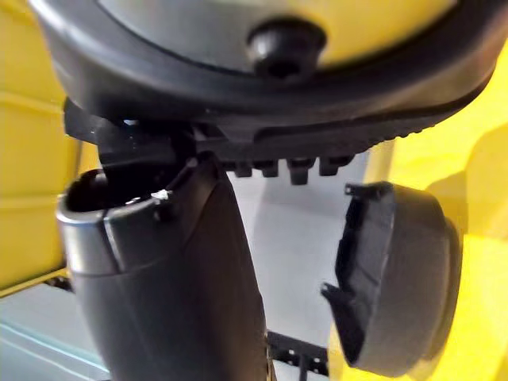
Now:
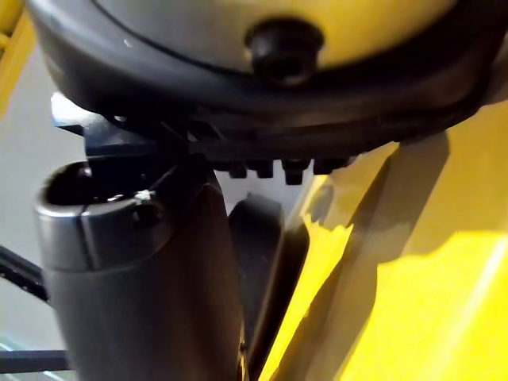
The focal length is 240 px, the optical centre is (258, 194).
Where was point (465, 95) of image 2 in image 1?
on the gripper
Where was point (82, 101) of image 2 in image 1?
on the gripper
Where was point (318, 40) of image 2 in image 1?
on the gripper
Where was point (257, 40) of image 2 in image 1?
on the gripper
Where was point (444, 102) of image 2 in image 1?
on the gripper
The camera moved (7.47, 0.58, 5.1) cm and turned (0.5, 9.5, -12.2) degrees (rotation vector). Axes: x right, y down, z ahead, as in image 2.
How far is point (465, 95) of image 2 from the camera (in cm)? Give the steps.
In image 1: it moves with the camera, so can't triangulate
Depth: about 6.1 cm
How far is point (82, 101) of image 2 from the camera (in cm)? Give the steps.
In image 1: it moves with the camera, so can't triangulate
Depth: about 6.2 cm
